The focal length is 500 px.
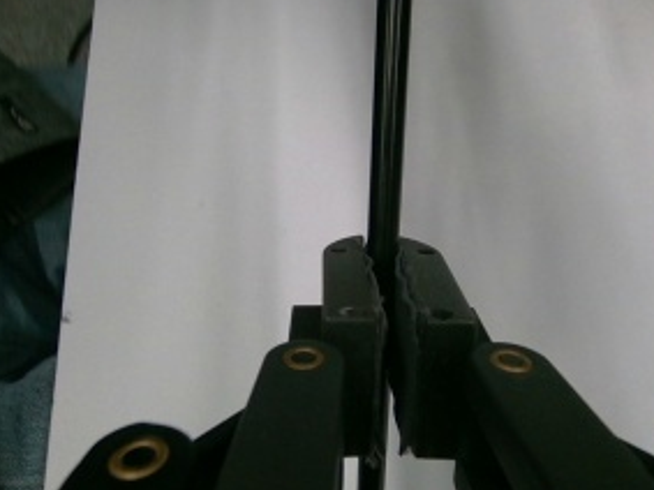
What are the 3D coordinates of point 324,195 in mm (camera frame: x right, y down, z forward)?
(-1, -18, 179)

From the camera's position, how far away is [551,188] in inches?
7.29

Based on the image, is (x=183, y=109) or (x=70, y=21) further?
(x=70, y=21)

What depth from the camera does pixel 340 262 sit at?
0.097 metres

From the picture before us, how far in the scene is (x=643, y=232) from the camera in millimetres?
181

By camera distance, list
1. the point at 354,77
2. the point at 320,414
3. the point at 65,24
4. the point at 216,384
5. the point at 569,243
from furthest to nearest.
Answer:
the point at 65,24 → the point at 354,77 → the point at 569,243 → the point at 216,384 → the point at 320,414

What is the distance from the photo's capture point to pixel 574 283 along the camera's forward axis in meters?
0.172

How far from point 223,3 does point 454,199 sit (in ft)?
0.413

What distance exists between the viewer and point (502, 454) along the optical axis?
0.061m

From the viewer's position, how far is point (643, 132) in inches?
7.75

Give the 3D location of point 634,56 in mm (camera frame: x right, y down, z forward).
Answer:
(130, -80, 211)

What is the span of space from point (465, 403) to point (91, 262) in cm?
13.5

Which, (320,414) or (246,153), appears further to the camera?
(246,153)

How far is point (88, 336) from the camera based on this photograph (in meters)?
0.156

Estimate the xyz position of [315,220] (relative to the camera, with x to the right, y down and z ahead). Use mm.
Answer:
(-4, -9, 175)

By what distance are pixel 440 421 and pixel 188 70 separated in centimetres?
16.7

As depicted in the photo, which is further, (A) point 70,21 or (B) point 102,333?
(A) point 70,21

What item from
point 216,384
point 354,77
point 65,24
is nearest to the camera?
point 216,384

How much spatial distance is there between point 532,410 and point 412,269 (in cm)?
3.6

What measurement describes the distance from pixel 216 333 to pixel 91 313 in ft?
0.132

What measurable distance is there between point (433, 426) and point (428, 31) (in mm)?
178

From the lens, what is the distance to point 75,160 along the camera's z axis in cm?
25.9

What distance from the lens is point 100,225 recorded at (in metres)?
0.170
